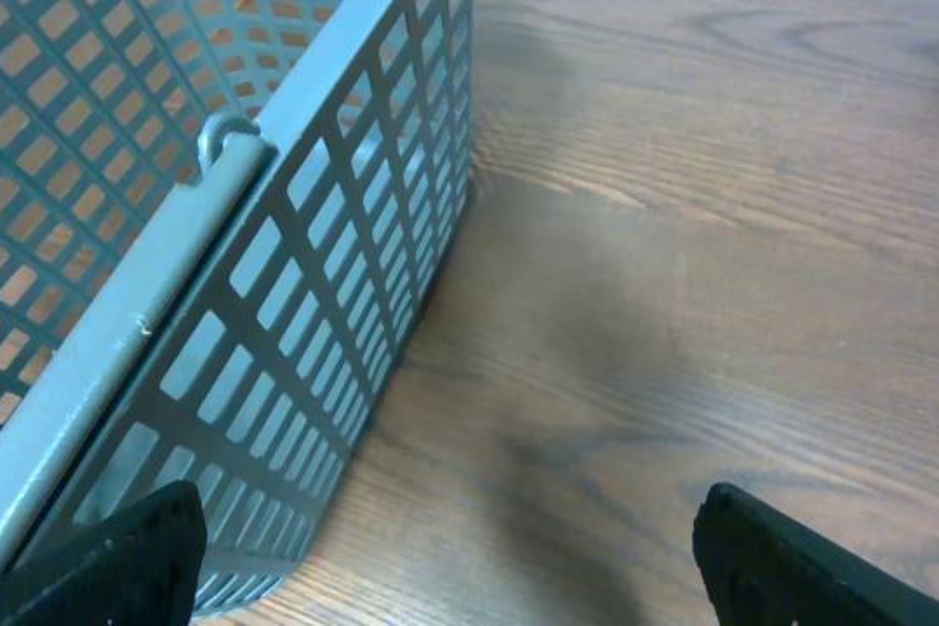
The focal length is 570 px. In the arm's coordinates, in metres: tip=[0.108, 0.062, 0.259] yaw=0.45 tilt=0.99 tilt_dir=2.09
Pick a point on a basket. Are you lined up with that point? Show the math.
Basket: pixel (185, 315)
Where the gripper would land if lowered straight down: (491, 607)
Gap right in the image ~ -0.059 m
Gap up in the image ~ 0.044 m
Image right, in the arm's axes = (cos(yaw), sin(yaw)) = (cos(0.45), sin(0.45)) = (0.900, 0.435)
Image up, in the arm's axes = (-sin(yaw), cos(yaw)) = (-0.435, 0.900)
Move = gap right * image right + gap up * image up = -0.059 * (0.900, 0.435) + 0.044 * (-0.435, 0.900) = (-0.072, 0.014) m
Goal = tip + move = (0.108, 0.062) + (-0.072, 0.014) = (0.036, 0.076) m
Distance to move = sqrt((-0.072)**2 + 0.014**2) = 0.073 m
Lined up (within 0.02 m)? 0.073 >= 0.02, so no
